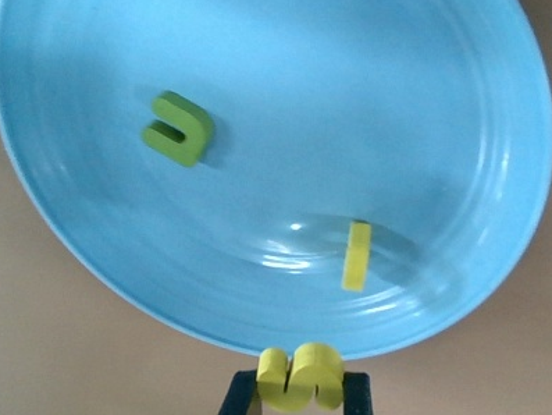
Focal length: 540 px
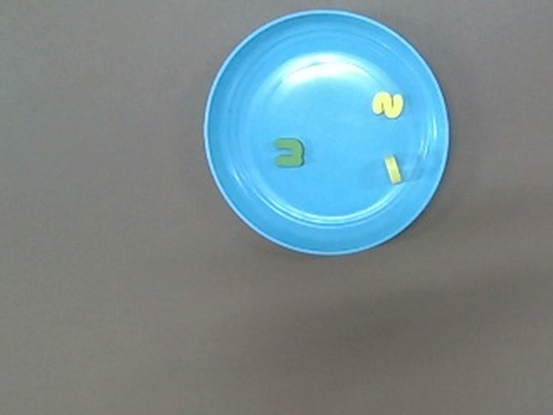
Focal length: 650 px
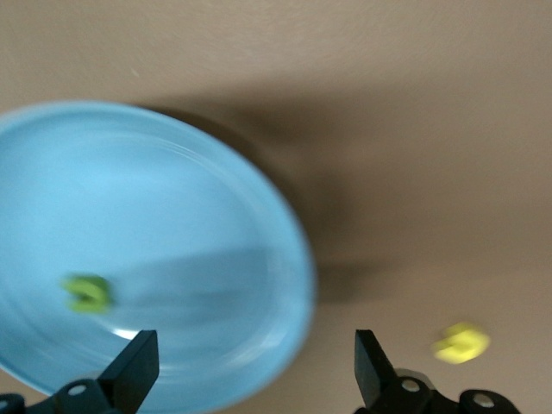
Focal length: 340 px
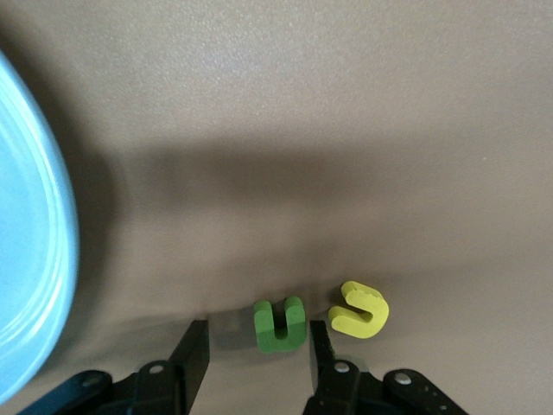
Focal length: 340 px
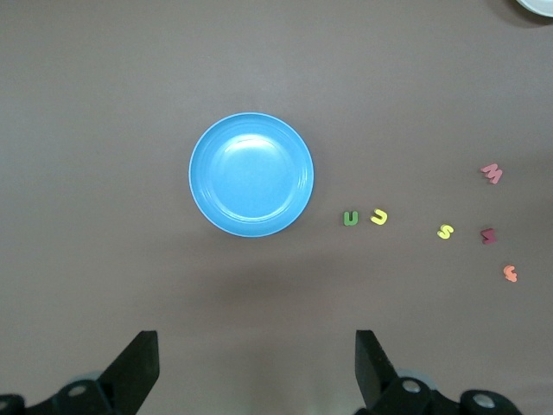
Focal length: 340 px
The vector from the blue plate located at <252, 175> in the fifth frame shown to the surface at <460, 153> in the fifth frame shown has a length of 35.3 cm.
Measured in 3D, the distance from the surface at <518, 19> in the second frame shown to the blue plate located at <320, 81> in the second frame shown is 16.9 cm.
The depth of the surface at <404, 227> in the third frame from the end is 19.4 cm.
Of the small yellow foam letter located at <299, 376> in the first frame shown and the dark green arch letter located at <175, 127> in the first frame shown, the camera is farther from the dark green arch letter.
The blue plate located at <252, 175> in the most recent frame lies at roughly 55.0 cm from the camera.
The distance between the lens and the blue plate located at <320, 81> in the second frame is 53.7 cm.
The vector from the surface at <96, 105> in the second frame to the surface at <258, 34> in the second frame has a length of 15.6 cm.
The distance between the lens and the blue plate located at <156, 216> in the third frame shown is 18.4 cm.
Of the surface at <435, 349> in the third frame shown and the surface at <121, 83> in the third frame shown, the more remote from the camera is the surface at <435, 349> in the third frame shown.
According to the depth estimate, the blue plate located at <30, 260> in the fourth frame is 13.3 cm from the camera.
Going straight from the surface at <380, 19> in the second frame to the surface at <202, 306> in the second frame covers 29.3 cm.
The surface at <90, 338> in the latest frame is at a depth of 59.0 cm.
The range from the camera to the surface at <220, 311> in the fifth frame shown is 59.1 cm.
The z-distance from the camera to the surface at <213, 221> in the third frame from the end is 18.4 cm.
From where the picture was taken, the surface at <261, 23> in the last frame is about 51.6 cm away.
